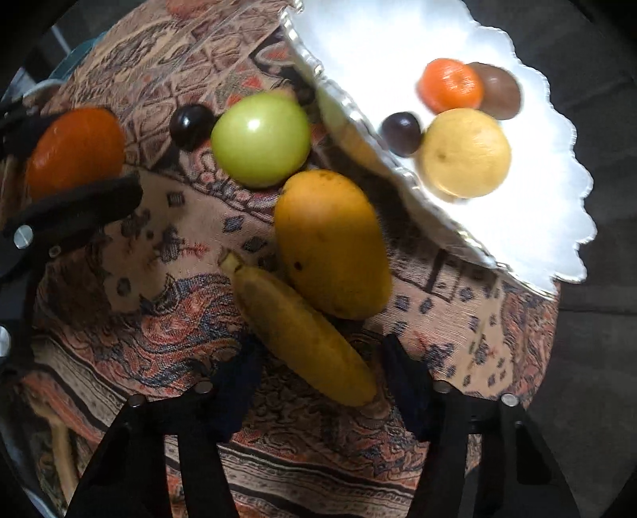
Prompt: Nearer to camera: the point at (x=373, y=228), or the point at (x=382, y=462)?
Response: The point at (x=373, y=228)

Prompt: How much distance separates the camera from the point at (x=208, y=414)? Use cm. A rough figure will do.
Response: Approximately 6 centimetres

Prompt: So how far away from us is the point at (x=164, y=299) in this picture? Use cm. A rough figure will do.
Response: Approximately 11 centimetres

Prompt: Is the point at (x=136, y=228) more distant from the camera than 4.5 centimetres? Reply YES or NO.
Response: YES

